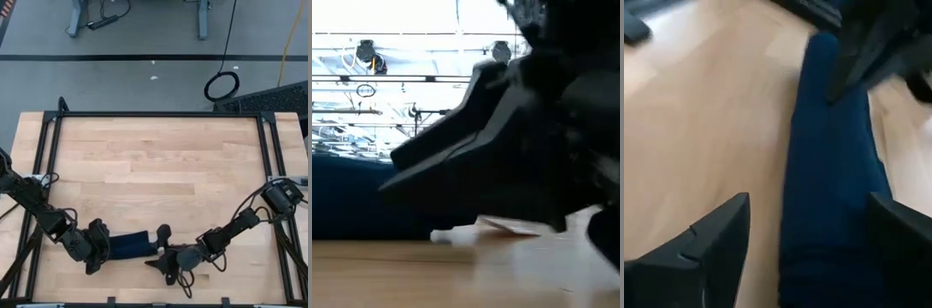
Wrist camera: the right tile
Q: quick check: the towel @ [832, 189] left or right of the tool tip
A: Right.
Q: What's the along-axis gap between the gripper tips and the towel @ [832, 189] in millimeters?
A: 20 mm.
